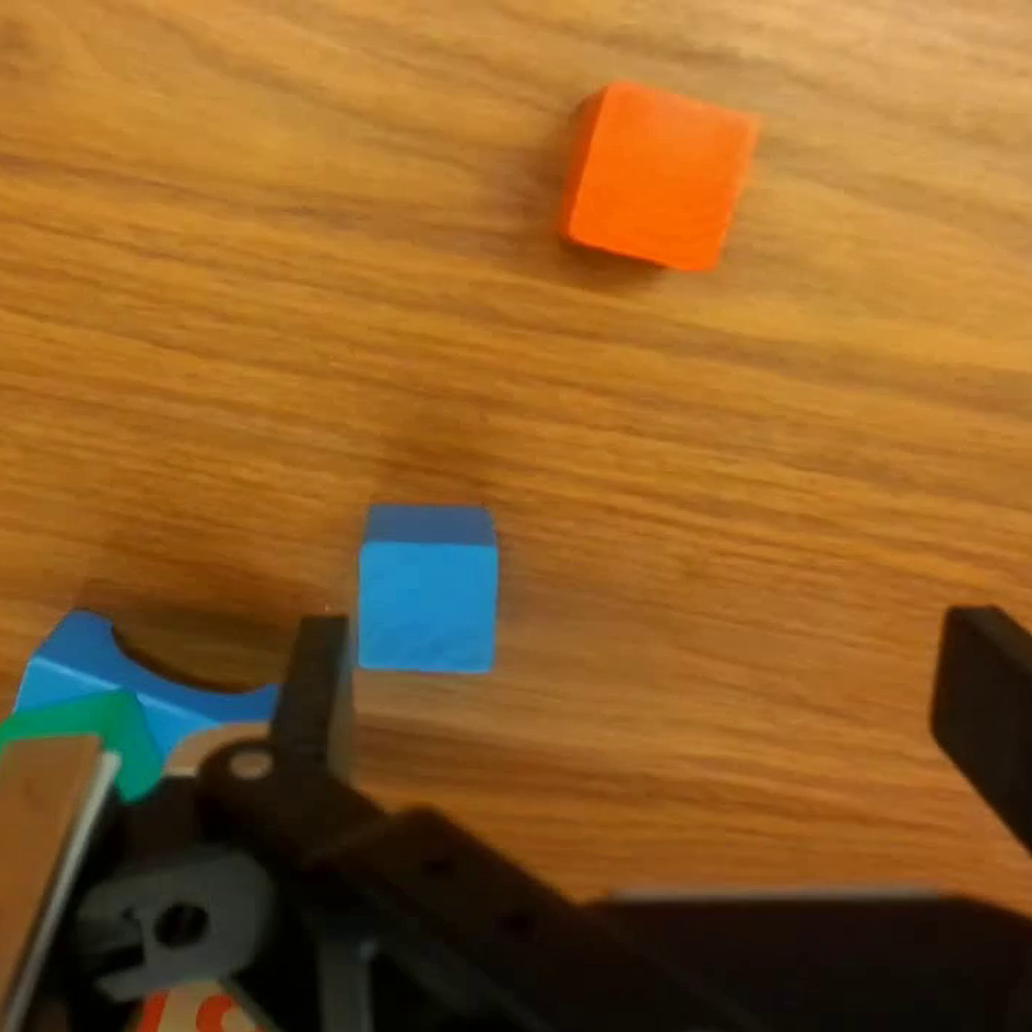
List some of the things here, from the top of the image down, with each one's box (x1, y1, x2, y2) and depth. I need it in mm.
orange cube: [561, 82, 758, 271], 201 mm
blue cube: [358, 505, 499, 673], 210 mm
blue arch block: [15, 609, 278, 755], 241 mm

